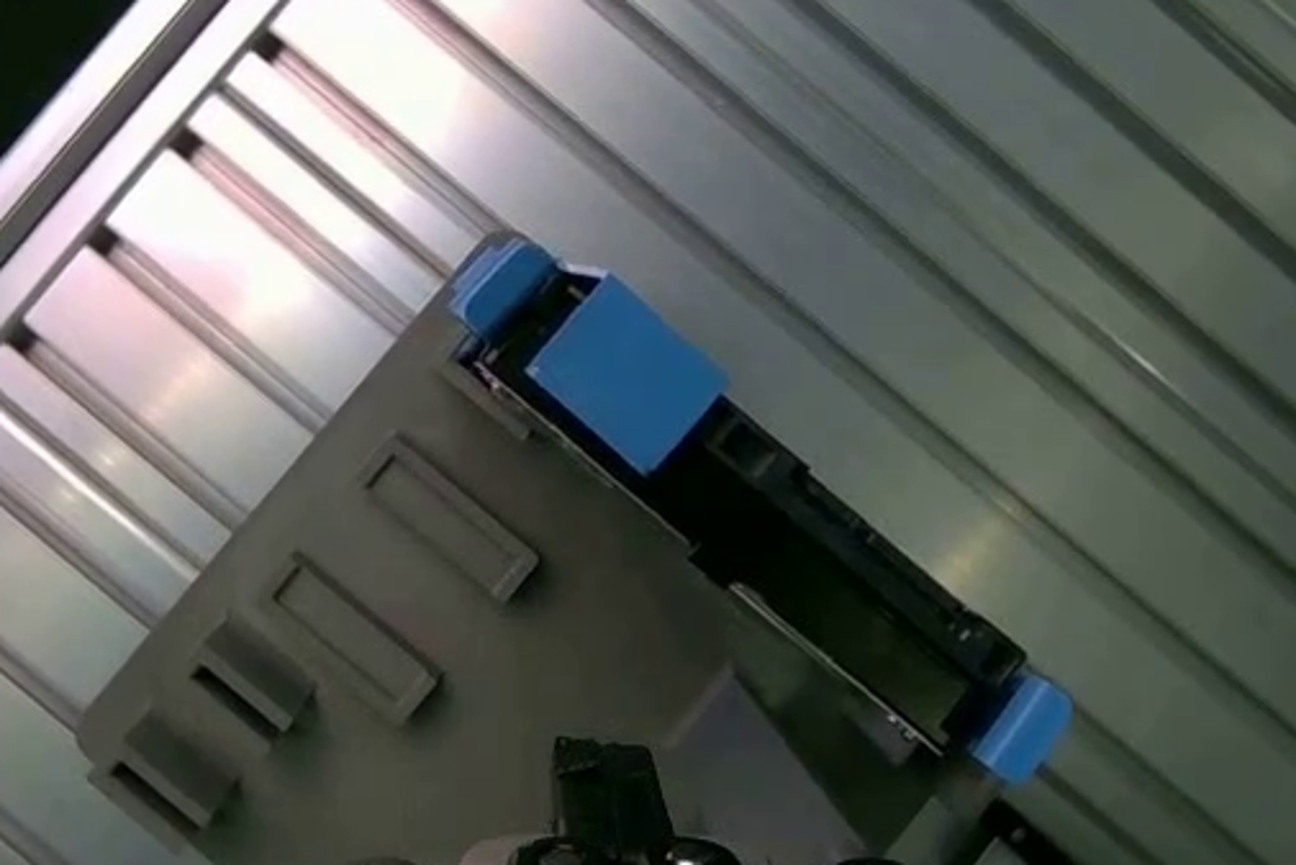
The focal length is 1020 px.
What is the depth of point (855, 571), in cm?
16.4
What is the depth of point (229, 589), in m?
0.307
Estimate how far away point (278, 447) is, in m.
0.315
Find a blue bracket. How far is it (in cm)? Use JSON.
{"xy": [1032, 725], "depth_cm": 15.7}
